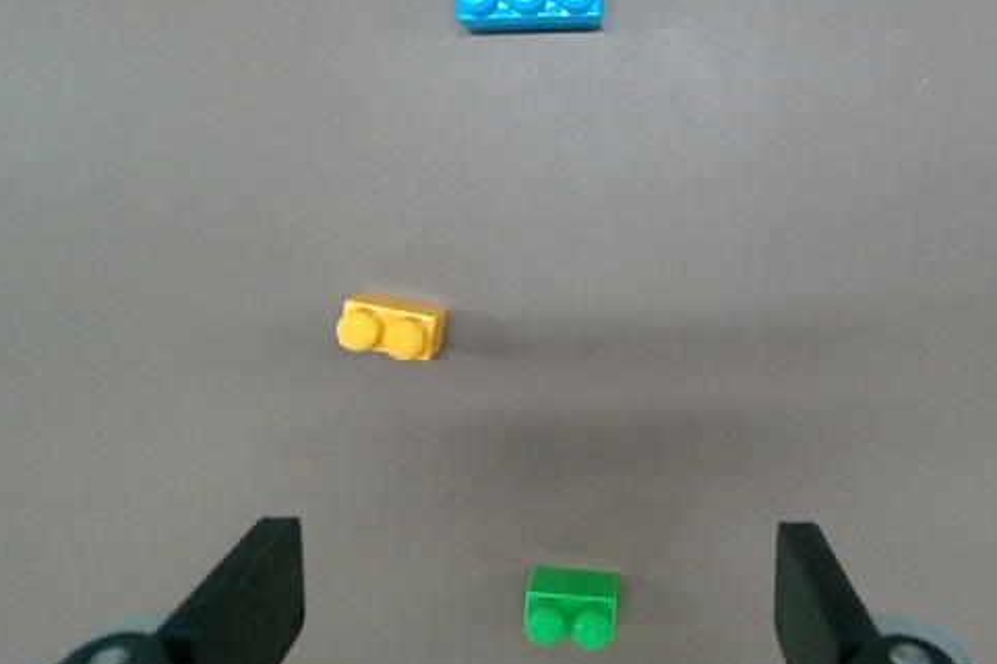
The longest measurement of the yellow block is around 0.066 metres.
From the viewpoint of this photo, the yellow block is 0.525 metres away.
